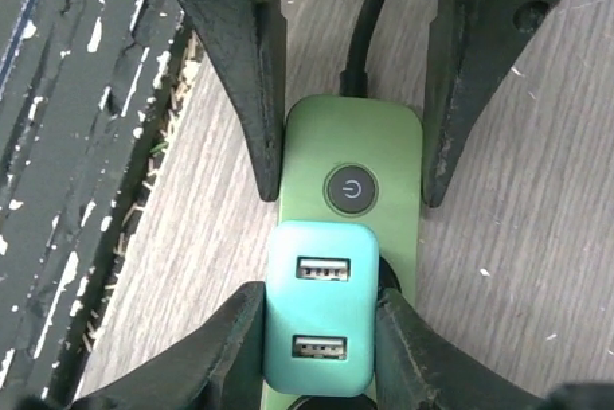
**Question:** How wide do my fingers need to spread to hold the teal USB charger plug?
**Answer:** 0.025 m.

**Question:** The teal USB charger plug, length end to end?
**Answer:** 0.039 m.

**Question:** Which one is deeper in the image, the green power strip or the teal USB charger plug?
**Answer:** The green power strip.

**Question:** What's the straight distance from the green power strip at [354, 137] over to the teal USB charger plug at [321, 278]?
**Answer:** 0.068 m.

